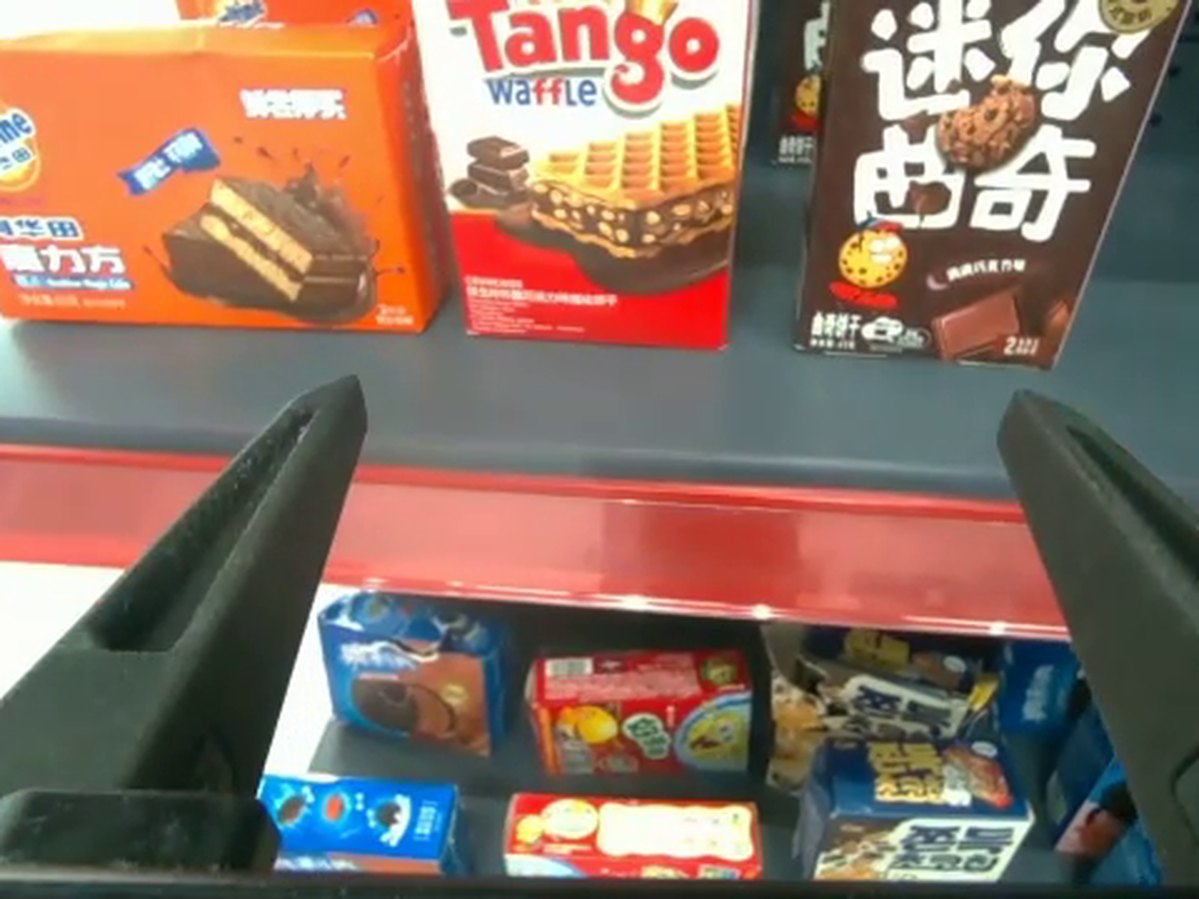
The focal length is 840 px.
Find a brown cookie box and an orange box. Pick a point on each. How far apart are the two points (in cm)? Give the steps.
Brown cookie box: pixel (980, 173), depth: about 25.3 cm
Orange box: pixel (193, 163), depth: about 27.8 cm
Offset in the image plane: about 25.2 cm
Depth offset = 27.8 - 25.3 = 2.5 cm
Distance = sqrt(offset in the image plane^2 + depth offset^2) = sqrt(25.2^2 + 2.5^2) = 25.3 cm
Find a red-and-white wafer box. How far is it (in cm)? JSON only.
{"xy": [595, 163], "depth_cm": 26.1}
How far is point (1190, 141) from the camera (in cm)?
44.8
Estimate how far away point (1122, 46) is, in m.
0.23
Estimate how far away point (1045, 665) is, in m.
0.59
